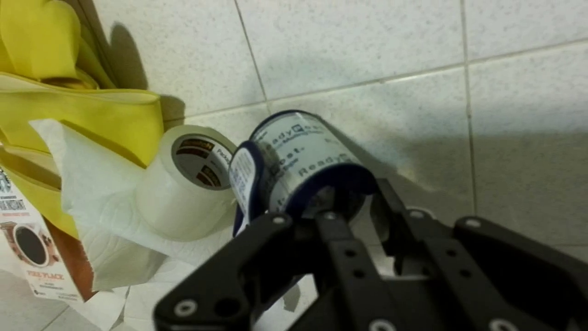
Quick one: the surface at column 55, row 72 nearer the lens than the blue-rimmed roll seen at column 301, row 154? No.
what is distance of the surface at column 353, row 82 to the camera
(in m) 0.18
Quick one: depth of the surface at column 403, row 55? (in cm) 17
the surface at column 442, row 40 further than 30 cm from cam No.
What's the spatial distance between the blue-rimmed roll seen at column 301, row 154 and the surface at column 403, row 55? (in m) 0.07
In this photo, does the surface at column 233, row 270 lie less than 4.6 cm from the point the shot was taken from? No.
